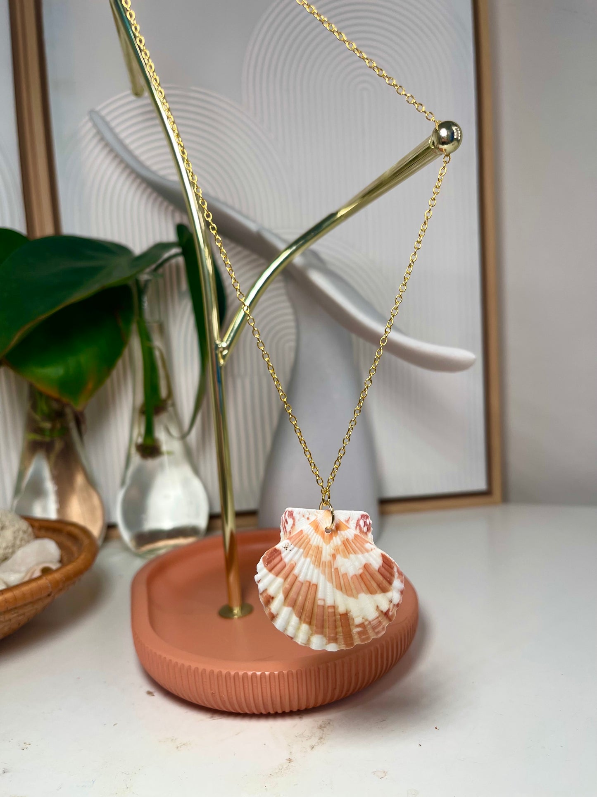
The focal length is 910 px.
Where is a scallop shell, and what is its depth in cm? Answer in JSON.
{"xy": [328, 581], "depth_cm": 36.9}
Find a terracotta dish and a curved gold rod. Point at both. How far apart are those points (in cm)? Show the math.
Terracotta dish: pixel (243, 642), depth ≈ 44.8 cm
Curved gold rod: pixel (353, 206), depth ≈ 42.6 cm
Offset across the image ≈ 21.7 cm
Depth offset = 44.8 - 42.6 = 2.2 cm
Total distance = sqrt(offset across the image^2 + depth offset^2) = sqrt(21.7^2 + 2.2^2) = 21.8 cm
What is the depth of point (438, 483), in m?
0.665
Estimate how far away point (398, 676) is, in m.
0.433
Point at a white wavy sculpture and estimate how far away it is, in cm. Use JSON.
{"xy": [312, 360], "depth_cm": 57.7}
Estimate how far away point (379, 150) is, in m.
0.621
